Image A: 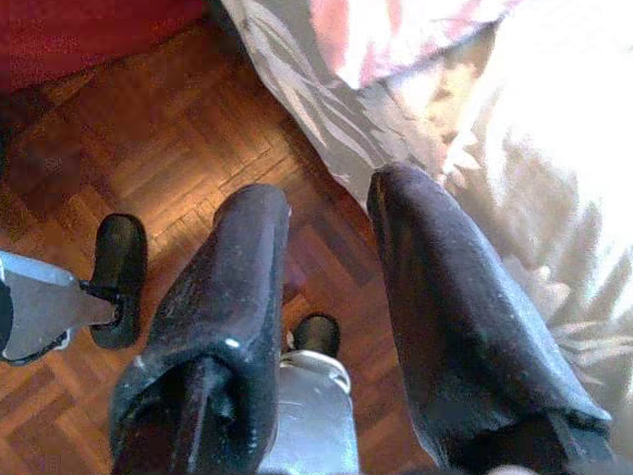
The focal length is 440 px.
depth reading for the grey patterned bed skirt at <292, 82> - 15.1 in
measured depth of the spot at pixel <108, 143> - 25.8 in
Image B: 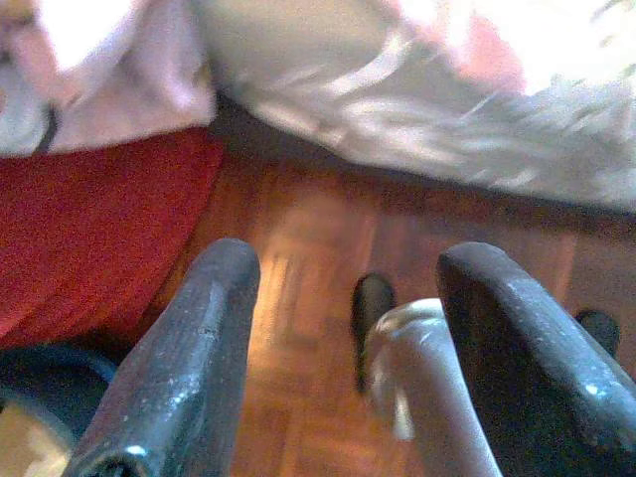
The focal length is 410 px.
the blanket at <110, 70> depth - 10.1 in
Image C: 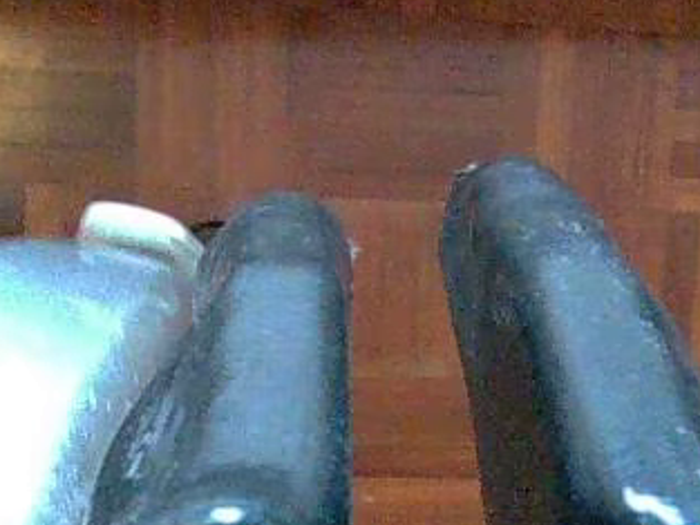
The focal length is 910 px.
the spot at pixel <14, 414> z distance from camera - 5.3 in
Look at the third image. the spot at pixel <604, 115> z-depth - 26.5 in
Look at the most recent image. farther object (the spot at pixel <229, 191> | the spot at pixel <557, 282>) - the spot at pixel <229, 191>
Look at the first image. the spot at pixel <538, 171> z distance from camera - 9.5 in
